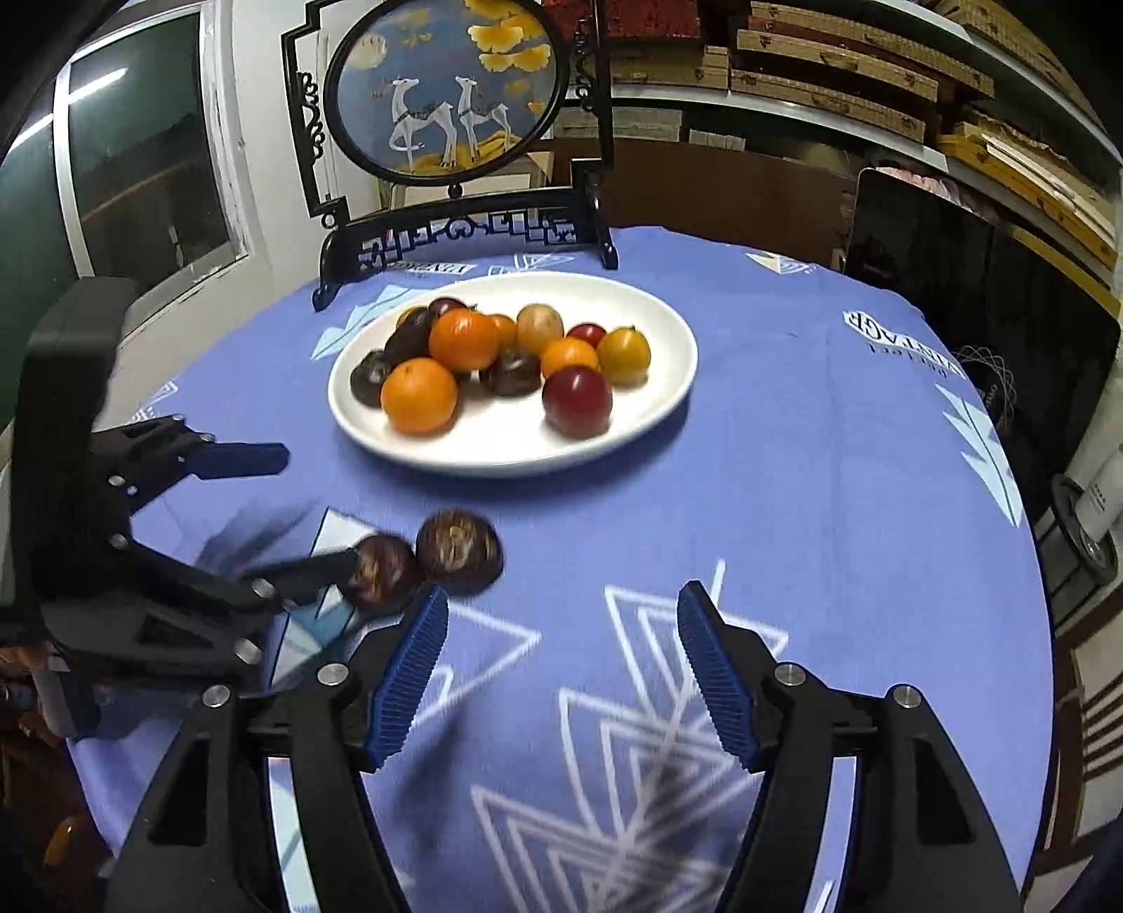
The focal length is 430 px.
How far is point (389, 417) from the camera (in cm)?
24.3
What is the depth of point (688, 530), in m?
0.208
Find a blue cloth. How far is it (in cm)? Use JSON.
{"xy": [828, 480], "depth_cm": 22.1}
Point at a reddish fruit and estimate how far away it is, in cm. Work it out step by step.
Position in the image: (575, 394)
Edges: (542, 402), (612, 402)
Apparent span = 612 - 542 = 70 px
Physical span: about 3.9 cm
Distance = focal length * physical span / apparent span = 430 * 3.9 / 70 = 24.0 cm
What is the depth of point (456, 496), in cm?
23.0
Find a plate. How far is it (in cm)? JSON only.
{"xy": [497, 435], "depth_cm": 25.5}
